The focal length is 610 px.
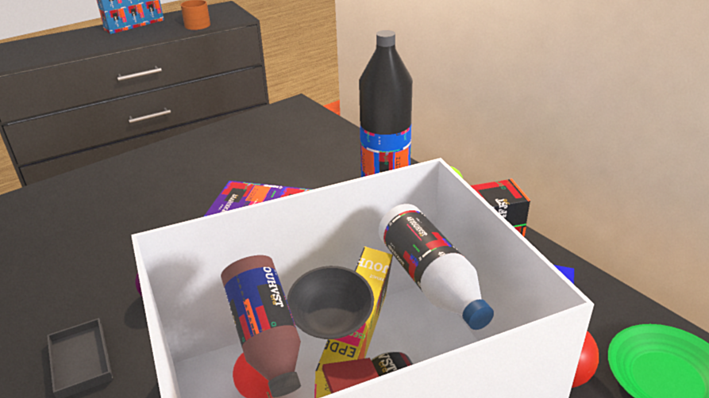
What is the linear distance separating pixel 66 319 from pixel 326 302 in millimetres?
448

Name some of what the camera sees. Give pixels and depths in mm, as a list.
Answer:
- tray [78,358]: 829 mm
- bowl [330,302]: 685 mm
- bottle [263,321]: 601 mm

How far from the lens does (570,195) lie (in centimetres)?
110.6

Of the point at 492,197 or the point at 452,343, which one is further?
the point at 492,197

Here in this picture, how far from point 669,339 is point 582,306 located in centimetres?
31.7

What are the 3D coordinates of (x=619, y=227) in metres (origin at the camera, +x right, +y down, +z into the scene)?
(0.454, 0.050, 1.046)

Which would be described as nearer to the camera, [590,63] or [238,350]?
[238,350]

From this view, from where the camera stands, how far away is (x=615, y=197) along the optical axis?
1.029 metres

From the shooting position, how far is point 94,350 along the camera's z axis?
84.0 cm

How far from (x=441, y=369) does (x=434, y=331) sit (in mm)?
310

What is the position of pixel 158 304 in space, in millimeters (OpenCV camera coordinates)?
(-243, 131, 757)

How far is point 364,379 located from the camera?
61.9cm

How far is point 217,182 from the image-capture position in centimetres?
118.6

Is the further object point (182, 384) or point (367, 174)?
point (367, 174)

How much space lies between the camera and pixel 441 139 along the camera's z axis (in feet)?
4.391

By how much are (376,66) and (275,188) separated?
30.2cm

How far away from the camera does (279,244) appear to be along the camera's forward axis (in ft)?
2.564

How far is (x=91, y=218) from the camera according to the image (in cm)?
110.1
